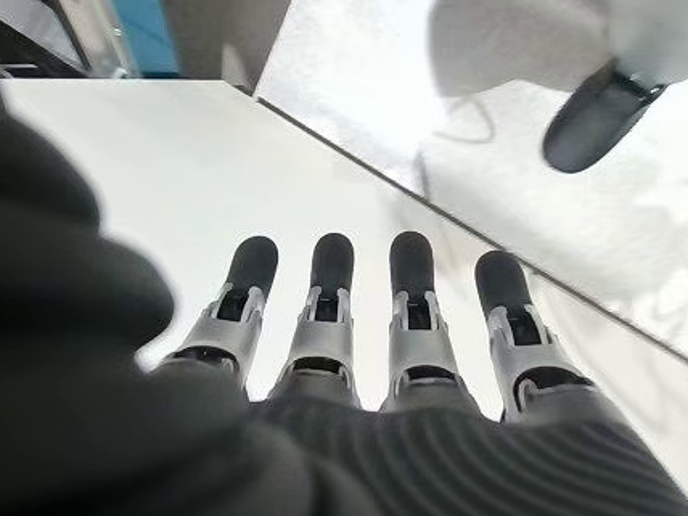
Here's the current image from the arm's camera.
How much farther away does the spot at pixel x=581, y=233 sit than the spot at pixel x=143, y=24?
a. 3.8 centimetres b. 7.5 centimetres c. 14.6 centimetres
c

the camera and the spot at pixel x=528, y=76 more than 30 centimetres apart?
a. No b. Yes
b

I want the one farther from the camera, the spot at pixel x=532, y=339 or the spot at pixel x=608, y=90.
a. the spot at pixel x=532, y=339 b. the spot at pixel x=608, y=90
b

